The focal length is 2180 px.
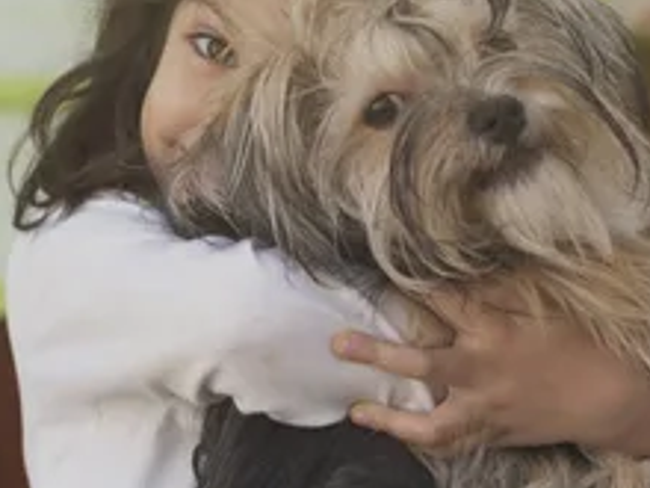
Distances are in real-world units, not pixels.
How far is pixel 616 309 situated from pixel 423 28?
0.58ft

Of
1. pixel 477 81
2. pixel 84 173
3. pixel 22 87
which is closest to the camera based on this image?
pixel 477 81

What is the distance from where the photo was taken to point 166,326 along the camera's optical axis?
1.13 m

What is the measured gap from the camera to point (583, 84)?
1086 millimetres

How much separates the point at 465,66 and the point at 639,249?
138 mm

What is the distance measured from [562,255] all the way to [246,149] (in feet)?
0.55

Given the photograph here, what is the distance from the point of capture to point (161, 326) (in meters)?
1.13

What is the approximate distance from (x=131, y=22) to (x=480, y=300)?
358 millimetres

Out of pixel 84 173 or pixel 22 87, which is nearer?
pixel 84 173

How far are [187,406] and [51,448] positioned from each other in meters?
0.11

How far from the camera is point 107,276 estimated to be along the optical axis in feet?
3.84

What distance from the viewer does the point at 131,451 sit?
122 cm

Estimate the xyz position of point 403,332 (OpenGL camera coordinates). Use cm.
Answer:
(4, -5, -113)

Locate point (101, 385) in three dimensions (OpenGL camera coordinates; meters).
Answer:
(-0.12, -0.08, -1.20)

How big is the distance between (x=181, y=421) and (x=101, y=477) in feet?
0.19

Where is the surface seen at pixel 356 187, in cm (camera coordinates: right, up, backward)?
(2, 3, -106)

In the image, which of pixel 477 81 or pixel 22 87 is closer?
pixel 477 81

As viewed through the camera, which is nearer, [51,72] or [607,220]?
[607,220]

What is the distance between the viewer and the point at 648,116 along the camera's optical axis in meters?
1.21

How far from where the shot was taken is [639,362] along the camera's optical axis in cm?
115

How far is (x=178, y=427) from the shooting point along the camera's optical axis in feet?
3.98

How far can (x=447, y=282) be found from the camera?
1.09 metres

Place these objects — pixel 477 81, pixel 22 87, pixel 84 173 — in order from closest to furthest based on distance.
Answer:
pixel 477 81 → pixel 84 173 → pixel 22 87
